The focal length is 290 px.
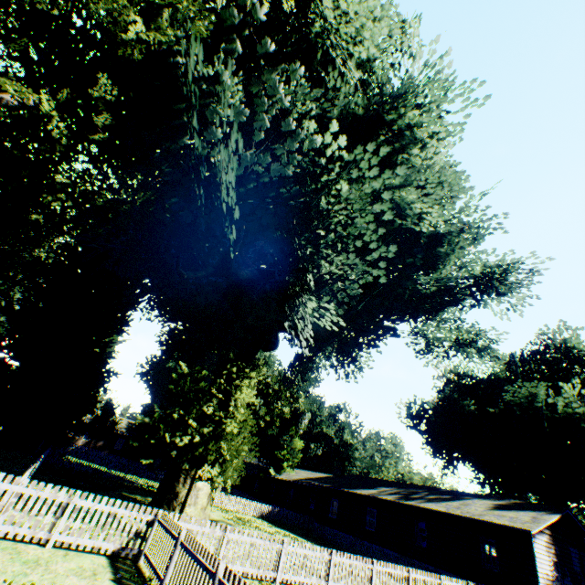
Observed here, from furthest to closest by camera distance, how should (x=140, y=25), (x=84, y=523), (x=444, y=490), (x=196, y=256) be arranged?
(x=444, y=490), (x=196, y=256), (x=84, y=523), (x=140, y=25)

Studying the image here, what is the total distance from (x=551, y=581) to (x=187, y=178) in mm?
29814

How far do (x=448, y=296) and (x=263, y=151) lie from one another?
2044 cm

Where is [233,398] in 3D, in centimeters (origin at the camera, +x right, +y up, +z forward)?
(-273, -489, 1354)

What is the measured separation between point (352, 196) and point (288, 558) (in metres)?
15.6

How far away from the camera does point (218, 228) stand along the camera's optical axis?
12742 millimetres

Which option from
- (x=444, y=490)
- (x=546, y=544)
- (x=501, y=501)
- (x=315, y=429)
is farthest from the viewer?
(x=315, y=429)

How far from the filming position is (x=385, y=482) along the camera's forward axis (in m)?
31.3

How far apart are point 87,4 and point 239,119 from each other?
4.80 meters

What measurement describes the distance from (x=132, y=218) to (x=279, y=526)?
31.1 metres

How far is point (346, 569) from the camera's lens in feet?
40.3

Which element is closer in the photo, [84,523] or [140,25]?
[140,25]

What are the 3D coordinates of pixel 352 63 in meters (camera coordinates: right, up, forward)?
(3.14, 12.02, 15.36)

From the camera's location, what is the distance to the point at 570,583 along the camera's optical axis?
61.2 ft

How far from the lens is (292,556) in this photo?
11250mm

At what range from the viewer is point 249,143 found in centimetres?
1312

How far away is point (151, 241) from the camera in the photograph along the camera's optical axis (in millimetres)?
14094

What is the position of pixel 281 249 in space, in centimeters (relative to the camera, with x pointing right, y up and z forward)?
(-65, 247, 1662)

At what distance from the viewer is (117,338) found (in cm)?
3862

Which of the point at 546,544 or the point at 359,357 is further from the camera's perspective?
the point at 359,357

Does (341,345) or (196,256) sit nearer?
(196,256)

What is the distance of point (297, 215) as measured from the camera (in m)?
15.6

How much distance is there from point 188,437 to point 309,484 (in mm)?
33203
